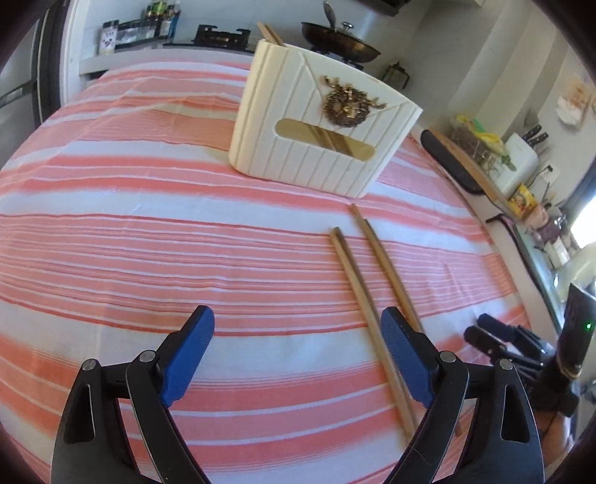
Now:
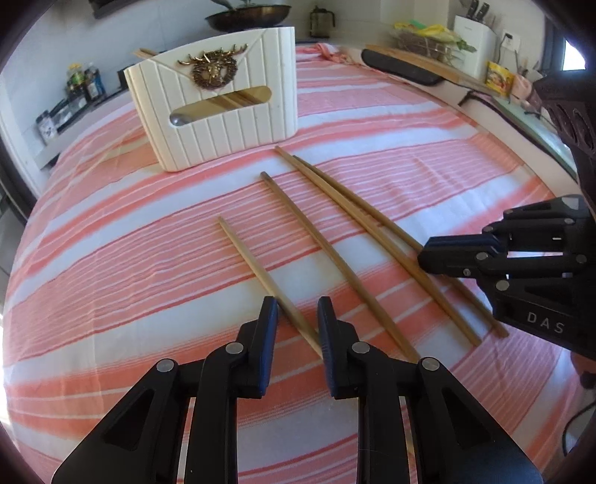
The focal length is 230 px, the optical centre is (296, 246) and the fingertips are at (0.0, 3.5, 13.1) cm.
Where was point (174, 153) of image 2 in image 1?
[256, 158]
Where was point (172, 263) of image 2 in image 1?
[232, 285]
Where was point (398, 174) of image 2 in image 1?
[433, 275]
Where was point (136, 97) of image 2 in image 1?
[257, 79]
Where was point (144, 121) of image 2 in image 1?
[247, 108]
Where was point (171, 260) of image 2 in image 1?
[231, 282]
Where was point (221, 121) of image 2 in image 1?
[319, 154]
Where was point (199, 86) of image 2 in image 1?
[324, 113]
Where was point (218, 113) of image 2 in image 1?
[321, 146]
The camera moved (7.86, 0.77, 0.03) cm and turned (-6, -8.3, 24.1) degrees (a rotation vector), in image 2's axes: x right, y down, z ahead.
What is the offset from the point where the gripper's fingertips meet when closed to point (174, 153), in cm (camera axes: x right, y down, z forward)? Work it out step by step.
Same point in image 1: (256, 158)
Lens distortion: too large to triangulate
Depth by eye ≈ 19.2 cm
Right of the camera ≈ -12.0 cm
Down from the camera ≈ -9.2 cm
From the fingertips = (right, down, depth) - fingertips = (-12.0, -9.2, 19.2) - (0.0, 3.5, 13.1) = (-12.0, -12.7, 6.1) cm
Would the fingertips close on that exact spot? no
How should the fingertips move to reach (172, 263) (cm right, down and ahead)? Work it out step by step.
Same point in image 1: (232, 285)
Lens distortion: too large to triangulate
Depth by eye ≈ 14.6 cm
Right of the camera ≈ -8.7 cm
Down from the camera ≈ 1.2 cm
From the fingertips = (right, down, depth) - fingertips = (-8.7, 1.2, 14.6) - (0.0, 3.5, 13.1) = (-8.7, -2.3, 1.5) cm
Would the fingertips close on that exact spot? no
